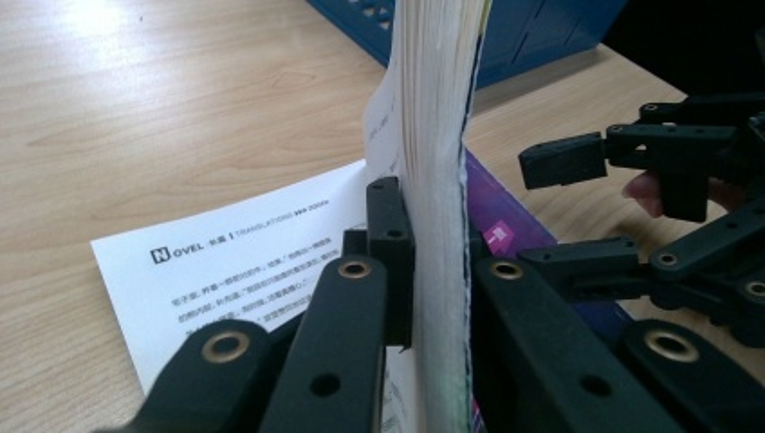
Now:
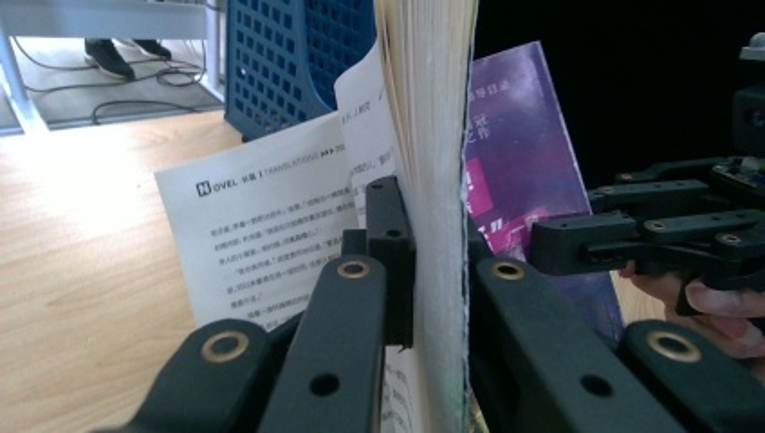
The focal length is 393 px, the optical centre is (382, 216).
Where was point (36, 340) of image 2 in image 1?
[15, 184]
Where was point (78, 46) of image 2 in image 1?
out of view
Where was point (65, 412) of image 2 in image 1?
[52, 269]
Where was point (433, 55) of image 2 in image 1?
moved
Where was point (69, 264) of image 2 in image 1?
[54, 101]
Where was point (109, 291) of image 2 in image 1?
[104, 136]
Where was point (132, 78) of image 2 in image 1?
out of view
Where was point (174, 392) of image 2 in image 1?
on the gripper
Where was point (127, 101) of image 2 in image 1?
out of view
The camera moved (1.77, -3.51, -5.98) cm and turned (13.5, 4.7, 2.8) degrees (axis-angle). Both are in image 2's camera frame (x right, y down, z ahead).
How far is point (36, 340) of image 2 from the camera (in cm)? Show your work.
Same point in image 1: (15, 184)
Lens distortion: small
Corrected for the turn = (15, 184) rotated by (-13.5, -4.7, -2.8) degrees = (-56, 299)
Disparity in x = -56 - 36 = -92 px
Pixels from centre = -56 - 382 = -438 px
Depth = (focal length · move right - pixels from centre · move ahead) / disparity = (393 · 1.77 - (-438) · (-5.98)) / (-92) = (695.61 - 2619.24) / (-92) = -1923.63 / (-92) = 20.9 cm
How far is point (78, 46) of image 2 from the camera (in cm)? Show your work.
Same point in image 1: out of view, so can't triangulate
Depth ≈ 192.5 cm
